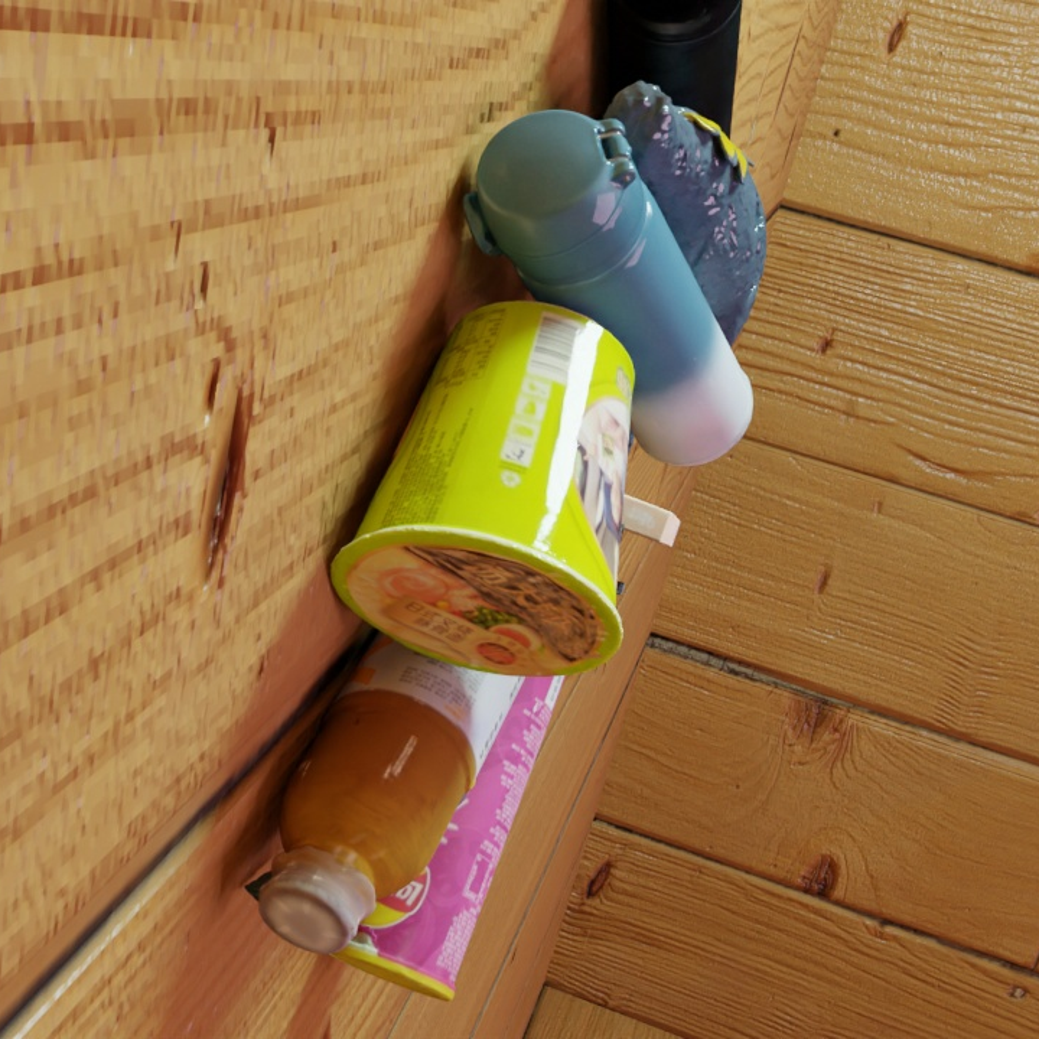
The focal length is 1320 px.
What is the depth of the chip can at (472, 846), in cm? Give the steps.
Edge pixels: (523, 679), (413, 991)
Real size across the line of sight ≈ 18.5 cm
Size in the image = √((523 - 413)² + (991 - 679)²) = 331 px
Depth = focal length × real size / size in the image = 1320 × 18.5 / 331 = 73.8 cm
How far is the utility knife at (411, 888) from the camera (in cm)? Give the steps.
Edge pixels: (250, 897), (462, 828)
Real size across the line of sight ≈ 10.1 cm
Size in the image = √((462 - 250)² + (897 - 828)²) = 223 px
Depth = focal length × real size / size in the image = 1320 × 10.1 / 223 = 59.8 cm
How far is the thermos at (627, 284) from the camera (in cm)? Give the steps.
Edge pixels: (517, 118), (694, 465)
Real size across the line of sight ≈ 17.1 cm
Size in the image = √((694 - 517)² + (465 - 118)²) = 390 px
Depth = focal length × real size / size in the image = 1320 × 17.1 / 390 = 57.9 cm
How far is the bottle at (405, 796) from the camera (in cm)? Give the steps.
Edge pixels: (448, 663), (290, 943)
Real size across the line of sight ≈ 13.4 cm
Size in the image = √((448 - 290)² + (943 - 663)²) = 322 px
Depth = focal length × real size / size in the image = 1320 × 13.4 / 322 = 54.9 cm
